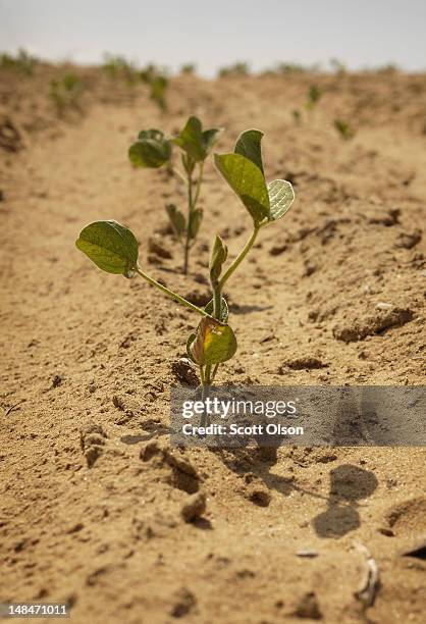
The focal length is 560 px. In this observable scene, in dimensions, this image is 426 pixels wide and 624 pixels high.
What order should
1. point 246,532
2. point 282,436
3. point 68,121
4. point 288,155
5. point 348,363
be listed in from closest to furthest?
point 246,532 < point 282,436 < point 348,363 < point 288,155 < point 68,121

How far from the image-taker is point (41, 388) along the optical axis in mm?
2238

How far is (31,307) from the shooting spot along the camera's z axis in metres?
3.08

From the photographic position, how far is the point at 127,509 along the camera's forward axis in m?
1.41

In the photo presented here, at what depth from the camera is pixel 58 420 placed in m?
1.96

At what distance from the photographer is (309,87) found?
39.6 ft

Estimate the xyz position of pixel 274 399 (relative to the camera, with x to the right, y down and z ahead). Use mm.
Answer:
(219, 310, 1982)

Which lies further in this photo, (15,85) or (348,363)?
(15,85)

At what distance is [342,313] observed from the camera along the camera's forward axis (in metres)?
2.50

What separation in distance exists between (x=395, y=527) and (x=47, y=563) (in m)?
0.88

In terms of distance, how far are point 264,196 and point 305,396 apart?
821mm

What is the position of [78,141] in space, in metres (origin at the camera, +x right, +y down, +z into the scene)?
(-1.80, -2.29, 7.47)

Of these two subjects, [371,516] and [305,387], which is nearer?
[371,516]

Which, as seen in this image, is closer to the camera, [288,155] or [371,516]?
[371,516]

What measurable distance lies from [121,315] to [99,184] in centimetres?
320

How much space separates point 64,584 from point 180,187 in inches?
150

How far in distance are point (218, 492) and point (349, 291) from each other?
4.65 ft

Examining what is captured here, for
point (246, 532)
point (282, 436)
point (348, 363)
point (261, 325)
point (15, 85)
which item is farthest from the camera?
point (15, 85)

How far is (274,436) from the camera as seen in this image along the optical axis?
5.96 feet

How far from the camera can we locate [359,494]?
1.58 metres

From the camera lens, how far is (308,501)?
1.56 metres

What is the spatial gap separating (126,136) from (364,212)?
4980 millimetres

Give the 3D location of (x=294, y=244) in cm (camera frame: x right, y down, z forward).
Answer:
(51, -43, 350)
